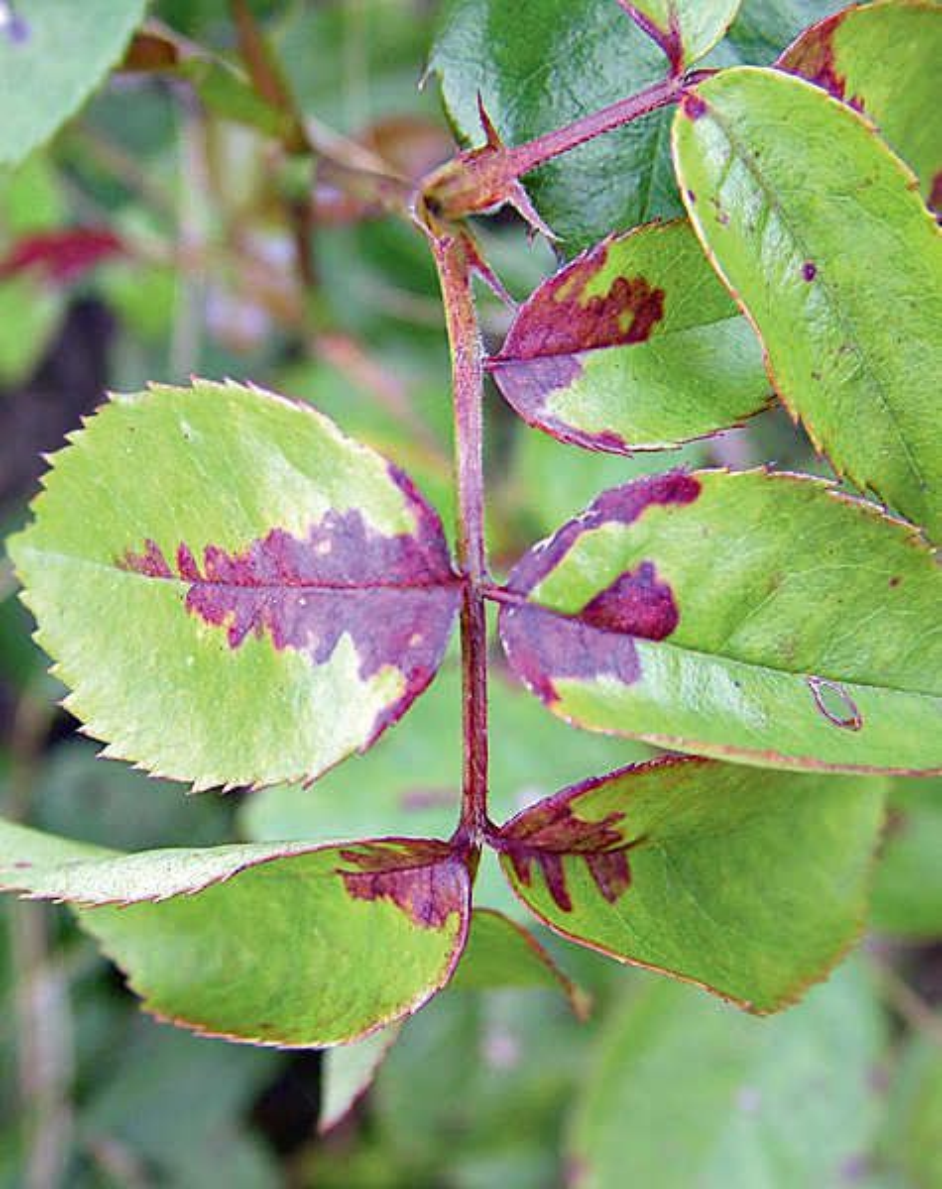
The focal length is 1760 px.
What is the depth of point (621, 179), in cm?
13.3
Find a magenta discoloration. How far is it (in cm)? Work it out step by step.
Location: (328, 595)
Edge pixels: (117, 563), (455, 615)
Span in pixels = √((455 − 117)² + (615 − 563)²) = 342 px
True span ≈ 2.4 cm
Depth = focal length × true span ÷ span in pixels = 1760 × 2.4 ÷ 342 = 12.4 cm
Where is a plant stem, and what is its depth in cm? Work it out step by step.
Location: (467, 514)
Edge pixels: (461, 234), (478, 841)
Span in pixels = √((478 − 461)² + (841 − 234)²) = 607 px
True span ≈ 4.4 cm
Depth = focal length × true span ÷ span in pixels = 1760 × 4.4 ÷ 607 = 12.8 cm
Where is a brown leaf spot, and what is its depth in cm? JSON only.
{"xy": [409, 878], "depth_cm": 12.3}
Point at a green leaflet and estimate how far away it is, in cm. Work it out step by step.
Location: (703, 872)
Edge pixels: (504, 857), (865, 884)
Span in pixels = √((865 − 504)² + (884 − 857)²) = 362 px
True span ≈ 2.6 cm
Depth = focal length × true span ÷ span in pixels = 1760 × 2.6 ÷ 362 = 12.6 cm
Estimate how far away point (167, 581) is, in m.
0.124
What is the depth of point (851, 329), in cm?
12.0
